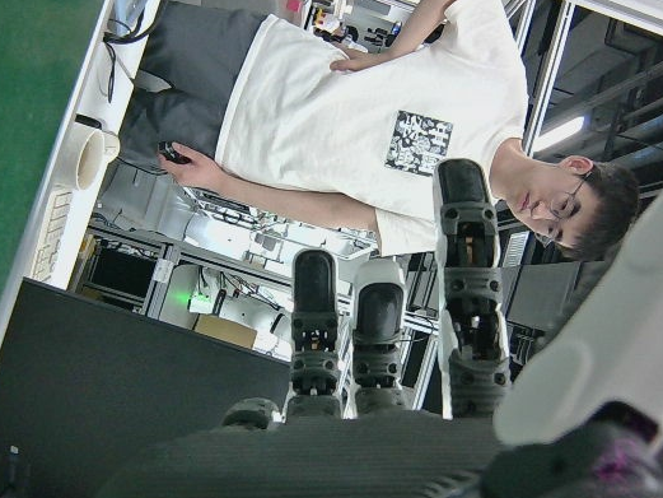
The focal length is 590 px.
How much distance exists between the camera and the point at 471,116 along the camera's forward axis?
1229 millimetres

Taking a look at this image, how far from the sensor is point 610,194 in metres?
1.13

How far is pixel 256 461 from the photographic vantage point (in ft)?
0.28

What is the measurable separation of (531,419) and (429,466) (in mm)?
16

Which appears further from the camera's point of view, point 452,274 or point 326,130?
point 326,130

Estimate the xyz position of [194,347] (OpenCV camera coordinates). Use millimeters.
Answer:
(-125, 89, 535)

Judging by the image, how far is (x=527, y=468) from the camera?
0.07m

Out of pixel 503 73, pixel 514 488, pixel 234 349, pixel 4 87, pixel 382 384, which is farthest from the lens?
pixel 503 73

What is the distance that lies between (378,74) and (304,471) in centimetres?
122.0

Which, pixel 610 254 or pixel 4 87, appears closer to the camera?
pixel 610 254

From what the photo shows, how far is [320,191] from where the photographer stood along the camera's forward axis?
4.284 ft

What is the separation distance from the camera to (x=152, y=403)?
1.809 feet

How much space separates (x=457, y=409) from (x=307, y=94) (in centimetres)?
114.9

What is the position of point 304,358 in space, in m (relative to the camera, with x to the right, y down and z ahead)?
(-0.009, 0.038, 0.204)

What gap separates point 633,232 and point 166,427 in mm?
545

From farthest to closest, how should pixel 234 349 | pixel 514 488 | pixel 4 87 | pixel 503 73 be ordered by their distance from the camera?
pixel 503 73, pixel 234 349, pixel 4 87, pixel 514 488

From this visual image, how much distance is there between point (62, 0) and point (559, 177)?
1.11m

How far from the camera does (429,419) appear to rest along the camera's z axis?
0.10 m

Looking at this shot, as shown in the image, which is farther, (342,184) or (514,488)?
(342,184)

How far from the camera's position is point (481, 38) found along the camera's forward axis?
1.20 meters

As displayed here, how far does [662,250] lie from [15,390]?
2.009 feet

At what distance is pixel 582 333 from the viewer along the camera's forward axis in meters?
0.08

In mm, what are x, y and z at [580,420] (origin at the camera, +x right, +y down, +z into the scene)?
(30, 21, 71)
